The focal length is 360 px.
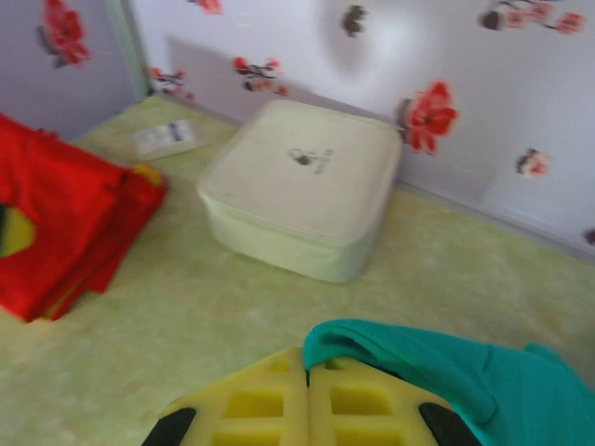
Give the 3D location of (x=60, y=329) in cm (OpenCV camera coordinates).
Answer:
(-28.3, 12.5, 42.4)

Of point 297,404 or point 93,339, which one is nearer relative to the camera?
point 297,404

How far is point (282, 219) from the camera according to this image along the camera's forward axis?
0.428 metres

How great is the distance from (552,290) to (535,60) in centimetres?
29.2

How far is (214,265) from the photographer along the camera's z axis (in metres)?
0.489

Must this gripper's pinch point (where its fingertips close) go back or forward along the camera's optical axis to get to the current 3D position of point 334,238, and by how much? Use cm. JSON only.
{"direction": "forward", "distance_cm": 31.7}

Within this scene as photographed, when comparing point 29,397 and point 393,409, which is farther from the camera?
point 29,397

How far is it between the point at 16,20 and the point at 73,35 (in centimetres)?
9.2

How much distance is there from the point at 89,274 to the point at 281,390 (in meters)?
0.449

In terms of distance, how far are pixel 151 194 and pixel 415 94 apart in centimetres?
39.3

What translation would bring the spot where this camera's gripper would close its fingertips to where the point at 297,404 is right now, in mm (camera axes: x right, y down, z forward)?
(-2, -4, -29)

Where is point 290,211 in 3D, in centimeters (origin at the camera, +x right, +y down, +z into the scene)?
(-1.2, -1.5, 43.7)

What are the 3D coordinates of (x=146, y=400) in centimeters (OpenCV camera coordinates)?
(-16.2, 18.5, 37.7)

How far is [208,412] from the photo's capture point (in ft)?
0.205

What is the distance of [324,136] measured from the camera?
53.1 centimetres

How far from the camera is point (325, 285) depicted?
18.61 inches

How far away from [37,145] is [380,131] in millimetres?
460

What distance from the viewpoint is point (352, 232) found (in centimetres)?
41.5

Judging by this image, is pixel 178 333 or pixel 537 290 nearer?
pixel 178 333

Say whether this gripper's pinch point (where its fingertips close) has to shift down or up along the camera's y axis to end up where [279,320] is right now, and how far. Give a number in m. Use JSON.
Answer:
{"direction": "down", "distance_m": 0.081}

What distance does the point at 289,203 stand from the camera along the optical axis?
44.6 cm

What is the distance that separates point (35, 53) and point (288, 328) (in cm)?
62.6

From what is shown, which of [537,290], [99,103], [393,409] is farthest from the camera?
[99,103]

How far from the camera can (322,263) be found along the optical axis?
1.457ft

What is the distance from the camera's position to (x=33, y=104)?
2.083ft

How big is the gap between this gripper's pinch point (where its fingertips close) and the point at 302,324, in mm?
354

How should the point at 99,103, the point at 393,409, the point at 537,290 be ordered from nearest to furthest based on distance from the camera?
the point at 393,409 → the point at 537,290 → the point at 99,103
